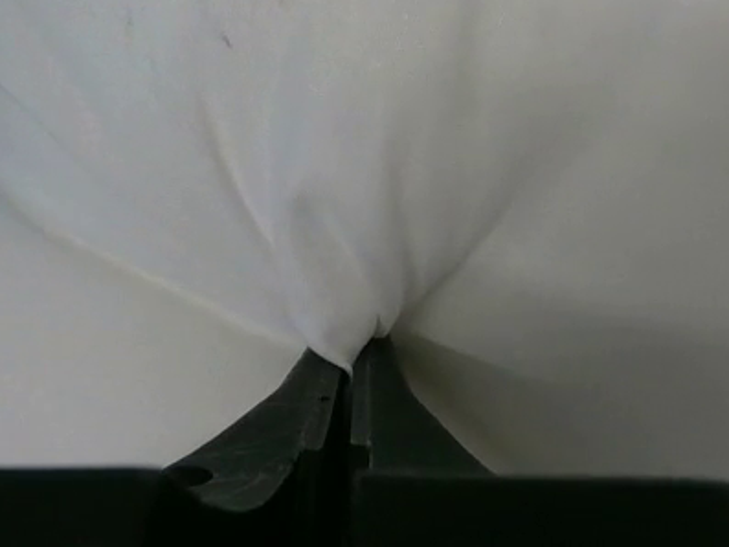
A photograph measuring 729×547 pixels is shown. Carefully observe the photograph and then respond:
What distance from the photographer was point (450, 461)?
0.271 ft

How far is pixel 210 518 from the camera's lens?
0.044m

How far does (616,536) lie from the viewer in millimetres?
32

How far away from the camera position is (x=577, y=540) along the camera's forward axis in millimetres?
32

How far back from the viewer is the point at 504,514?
1.29 inches

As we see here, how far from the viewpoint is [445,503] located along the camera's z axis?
0.033 metres

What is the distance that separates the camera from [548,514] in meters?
0.033

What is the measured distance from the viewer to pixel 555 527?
0.106 ft

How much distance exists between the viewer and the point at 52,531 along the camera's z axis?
0.107 feet
